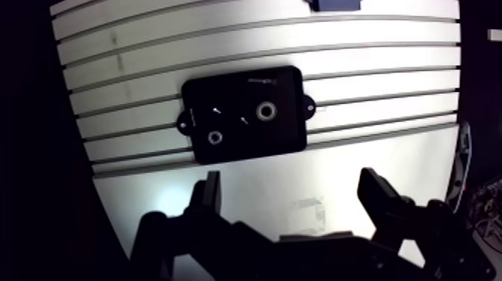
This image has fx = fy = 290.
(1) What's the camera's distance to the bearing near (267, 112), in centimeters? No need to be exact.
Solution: About 48 cm
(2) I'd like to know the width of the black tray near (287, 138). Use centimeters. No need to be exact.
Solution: About 15 cm
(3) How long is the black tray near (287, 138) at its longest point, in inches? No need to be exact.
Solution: About 10 in
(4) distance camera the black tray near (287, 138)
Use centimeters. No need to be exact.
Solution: About 50 cm
